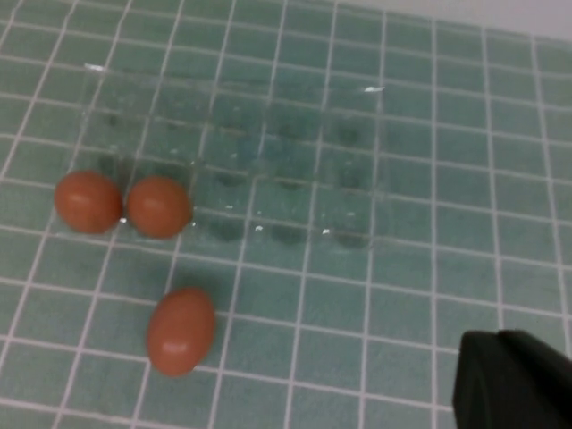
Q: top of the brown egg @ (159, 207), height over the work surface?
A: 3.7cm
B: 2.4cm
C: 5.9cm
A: C: 5.9cm
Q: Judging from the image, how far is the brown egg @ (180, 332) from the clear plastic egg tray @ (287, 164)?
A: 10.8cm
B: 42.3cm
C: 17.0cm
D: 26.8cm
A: C: 17.0cm
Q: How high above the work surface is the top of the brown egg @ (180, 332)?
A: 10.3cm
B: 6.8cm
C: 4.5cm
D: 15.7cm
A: C: 4.5cm
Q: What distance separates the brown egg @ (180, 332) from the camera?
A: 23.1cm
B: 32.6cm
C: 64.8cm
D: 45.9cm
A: B: 32.6cm
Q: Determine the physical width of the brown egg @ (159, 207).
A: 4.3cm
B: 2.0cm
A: A: 4.3cm
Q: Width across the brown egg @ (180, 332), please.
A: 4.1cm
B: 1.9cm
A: A: 4.1cm
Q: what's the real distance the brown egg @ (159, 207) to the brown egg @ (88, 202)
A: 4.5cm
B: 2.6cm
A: A: 4.5cm
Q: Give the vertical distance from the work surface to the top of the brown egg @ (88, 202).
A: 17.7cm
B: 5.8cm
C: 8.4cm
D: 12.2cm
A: B: 5.8cm
